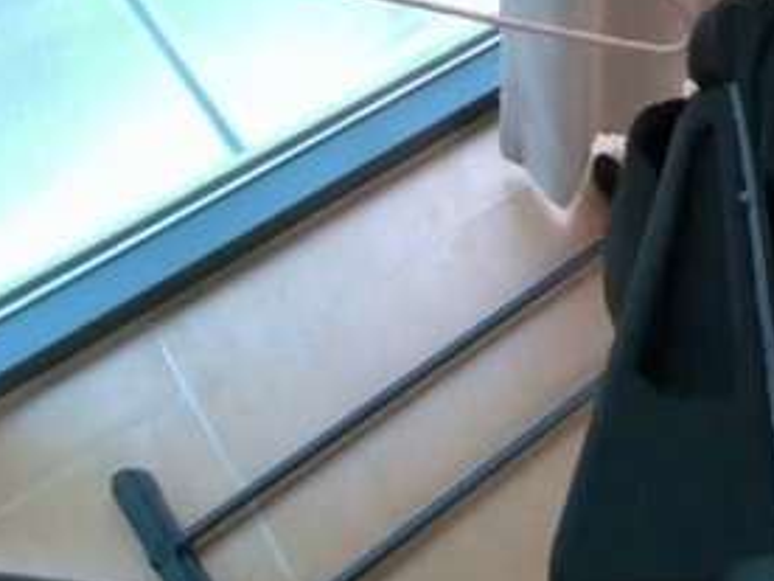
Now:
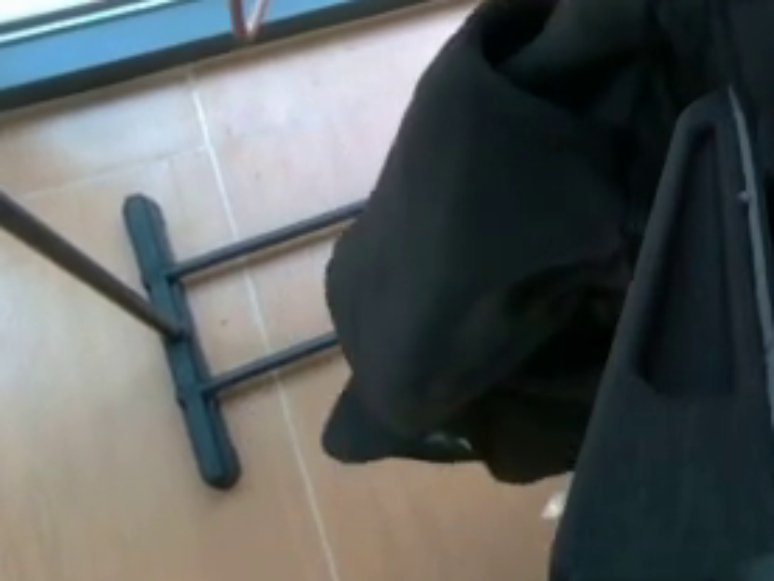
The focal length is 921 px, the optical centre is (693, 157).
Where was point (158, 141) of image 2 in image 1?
[133, 404]
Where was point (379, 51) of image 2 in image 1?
[341, 243]
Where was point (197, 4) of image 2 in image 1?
[149, 244]
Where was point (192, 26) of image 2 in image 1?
[147, 271]
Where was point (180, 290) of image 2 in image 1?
[193, 559]
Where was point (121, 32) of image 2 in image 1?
[69, 301]
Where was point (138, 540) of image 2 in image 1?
out of view
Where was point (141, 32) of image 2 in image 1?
[90, 295]
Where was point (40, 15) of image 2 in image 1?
out of view
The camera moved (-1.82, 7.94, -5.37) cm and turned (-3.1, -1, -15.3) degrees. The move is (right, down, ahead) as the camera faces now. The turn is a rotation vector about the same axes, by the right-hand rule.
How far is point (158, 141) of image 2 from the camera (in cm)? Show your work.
Match in image 1: (133, 404)
Lens distortion: small
Corrected for the turn = (133, 404) rotated by (3.1, 1, 15.3) degrees = (122, 199)
Shift in y = 199 − 141 = 58 px
Pixels from centre = 199 − 157 = 42 px
Depth = (focal length × move down − pixels from centre × move ahead) ÷ shift = (921 × 7.94 − 42 × (-5.37)) ÷ 58 = (7312.74 − (-225.54)) ÷ 58 = 7538.28 ÷ 58 = 130.0 cm
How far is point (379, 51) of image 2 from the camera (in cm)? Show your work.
Match in image 1: (341, 243)
Lens distortion: small
Corrected for the turn = (341, 243) rotated by (3.1, 1, 15.3) degrees = (356, 100)
Shift in y = 100 − 51 = 49 px
Pixels from centre = 100 − 157 = -57 px
Depth = (focal length × move down − pixels from centre × move ahead) ÷ shift = (921 × 7.94 − (-57) × (-5.37)) ÷ 49 = (7312.74 − 306.09) ÷ 49 = 7006.65 ÷ 49 = 143.0 cm
